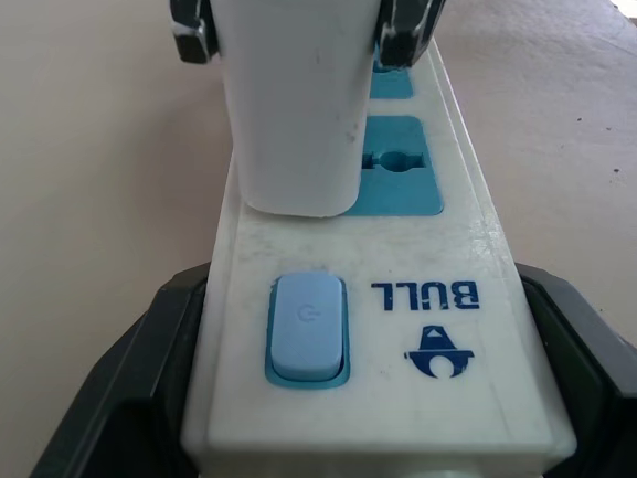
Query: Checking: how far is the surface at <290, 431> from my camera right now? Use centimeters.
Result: 6.3 cm
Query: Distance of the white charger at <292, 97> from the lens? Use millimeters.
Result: 69 mm
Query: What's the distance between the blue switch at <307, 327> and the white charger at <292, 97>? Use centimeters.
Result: 3.7 cm
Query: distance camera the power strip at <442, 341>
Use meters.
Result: 0.072 m
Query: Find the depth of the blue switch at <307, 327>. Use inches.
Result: 2.8 in
